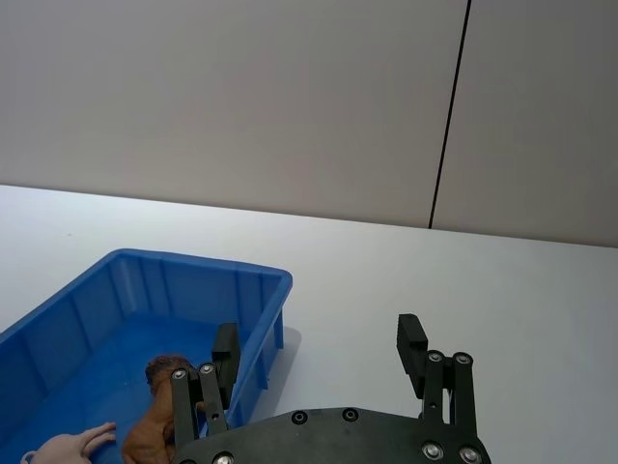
which is deeper the brown doll near [159, 418] or pixel [430, 72]
Answer in JSON.
Answer:
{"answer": "pixel [430, 72]"}
what depth is the box near [125, 290] at
Use centimeters. Answer in JSON.
Answer:
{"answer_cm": 37.0}
I need to know which is nearer the camera, pixel [65, 408] or pixel [483, 206]. Answer in JSON.
Answer:
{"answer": "pixel [65, 408]"}
Which has the lower depth value, pixel [501, 175] or pixel [18, 96]? Answer in JSON.
Answer:
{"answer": "pixel [501, 175]"}
